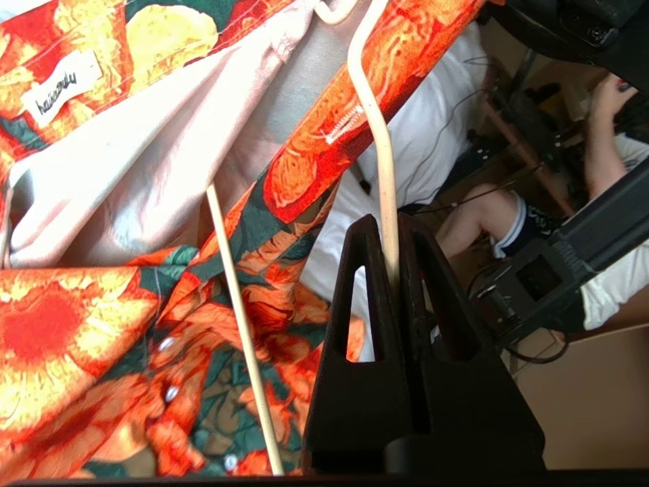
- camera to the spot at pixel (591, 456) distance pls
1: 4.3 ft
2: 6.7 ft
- 1: 4.3 ft
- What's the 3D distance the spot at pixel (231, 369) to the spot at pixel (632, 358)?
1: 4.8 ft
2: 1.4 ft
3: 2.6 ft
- 1: 4.8 ft
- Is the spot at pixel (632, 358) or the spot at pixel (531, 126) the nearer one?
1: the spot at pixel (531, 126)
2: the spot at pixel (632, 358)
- 1: the spot at pixel (531, 126)
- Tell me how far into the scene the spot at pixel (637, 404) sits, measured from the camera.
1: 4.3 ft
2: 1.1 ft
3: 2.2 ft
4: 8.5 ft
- 1: 4.3 ft
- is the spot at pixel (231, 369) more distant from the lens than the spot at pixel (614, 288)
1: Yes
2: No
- 2: No
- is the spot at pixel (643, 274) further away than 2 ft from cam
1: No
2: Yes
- 2: Yes
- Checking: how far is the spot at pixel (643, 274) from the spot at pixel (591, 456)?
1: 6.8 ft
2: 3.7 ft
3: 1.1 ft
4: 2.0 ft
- 4: 2.0 ft
